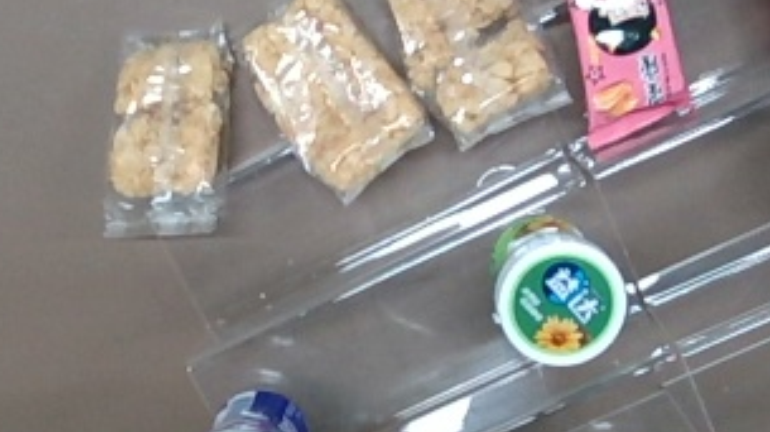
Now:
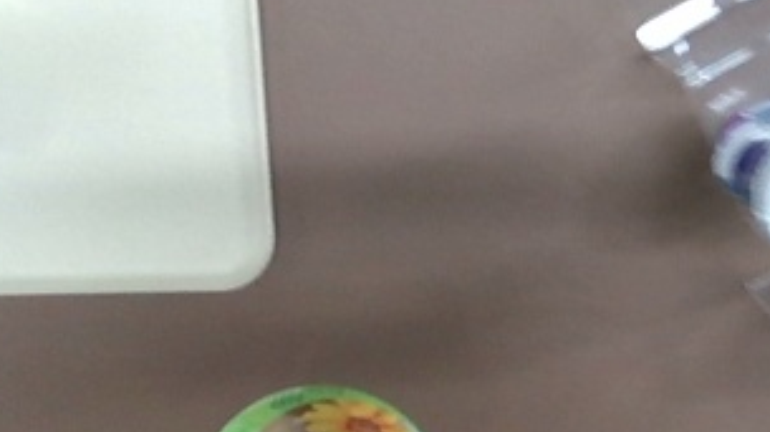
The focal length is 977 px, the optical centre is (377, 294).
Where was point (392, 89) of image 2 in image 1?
[10, 336]
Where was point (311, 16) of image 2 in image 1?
out of view
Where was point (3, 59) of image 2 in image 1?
out of view
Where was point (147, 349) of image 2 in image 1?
out of view
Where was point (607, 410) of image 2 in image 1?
out of view
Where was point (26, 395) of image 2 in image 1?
out of view
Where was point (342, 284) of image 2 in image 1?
out of view
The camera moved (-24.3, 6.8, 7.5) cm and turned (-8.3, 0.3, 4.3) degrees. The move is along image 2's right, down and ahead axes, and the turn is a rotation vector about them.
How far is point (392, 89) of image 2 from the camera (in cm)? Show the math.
Match in image 1: (10, 336)
Lens distortion: small
With the camera's turn undone = (10, 336) rotated by (8.3, -0.3, -4.3) degrees = (2, 222)
Parallax in x = 2 - 392 = -390 px
Pixels from centre = 2 - 377 = -375 px
Depth = (focal length × move right - pixels from centre × move ahead) / parallax = (977 × (-24.3) - (-375) × 7.5) / (-390) = (-23741.1 - (-2812.5)) / (-390) = -20928.6 / (-390) = 53.7 cm
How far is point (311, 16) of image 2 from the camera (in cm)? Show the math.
Match in image 1: out of view, so can't triangulate
Depth ≈ 52.2 cm
